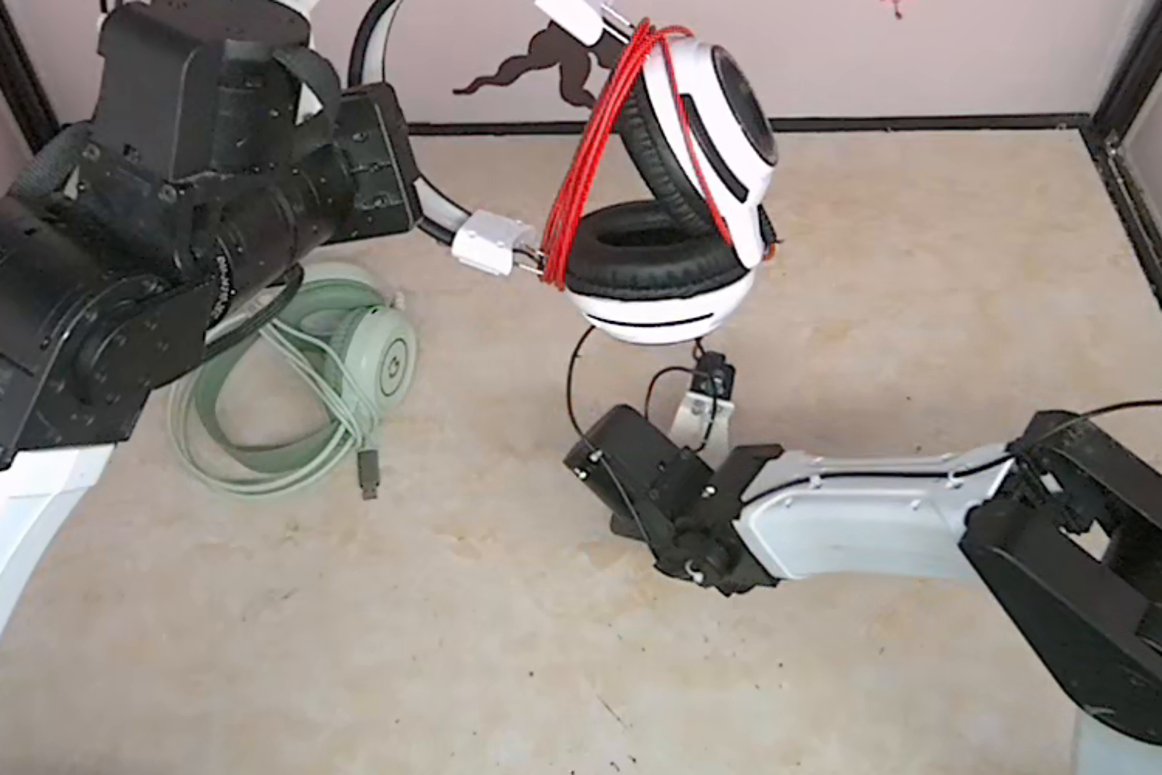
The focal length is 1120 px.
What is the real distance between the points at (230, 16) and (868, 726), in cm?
72.6
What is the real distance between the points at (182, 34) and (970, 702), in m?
0.780
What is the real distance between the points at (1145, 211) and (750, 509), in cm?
80.5
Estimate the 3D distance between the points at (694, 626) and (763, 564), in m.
0.240
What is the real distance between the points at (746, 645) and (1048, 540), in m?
0.429
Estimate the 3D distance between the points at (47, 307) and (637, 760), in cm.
63.9
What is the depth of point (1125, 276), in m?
1.112
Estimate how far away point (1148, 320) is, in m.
1.074
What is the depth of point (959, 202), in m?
1.158
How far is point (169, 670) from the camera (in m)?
0.873
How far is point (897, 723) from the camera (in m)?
0.847
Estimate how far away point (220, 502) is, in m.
0.954
